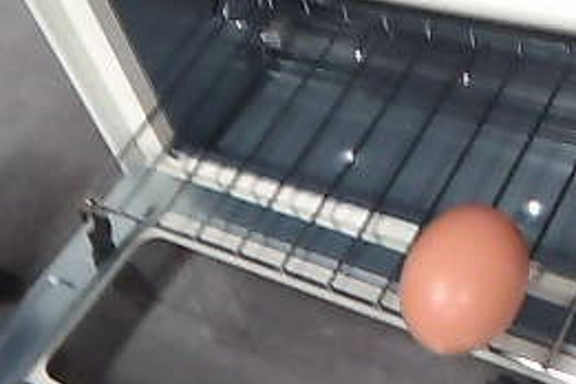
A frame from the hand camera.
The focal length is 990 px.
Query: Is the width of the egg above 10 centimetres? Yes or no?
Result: No
